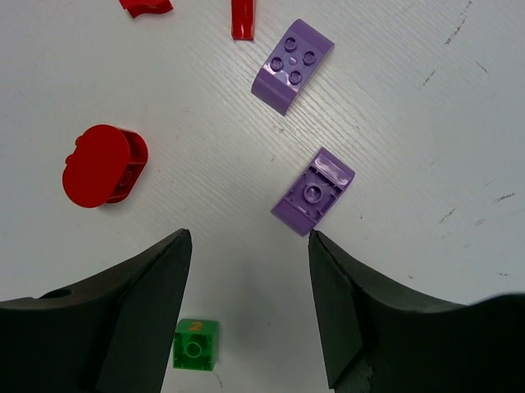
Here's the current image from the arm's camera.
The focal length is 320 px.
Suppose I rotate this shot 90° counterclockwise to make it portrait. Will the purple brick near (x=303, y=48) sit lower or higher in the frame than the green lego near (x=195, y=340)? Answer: higher
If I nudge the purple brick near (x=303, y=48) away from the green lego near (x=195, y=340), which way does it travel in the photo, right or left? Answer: right
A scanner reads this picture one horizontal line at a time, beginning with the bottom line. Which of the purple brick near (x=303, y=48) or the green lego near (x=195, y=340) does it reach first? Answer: the green lego
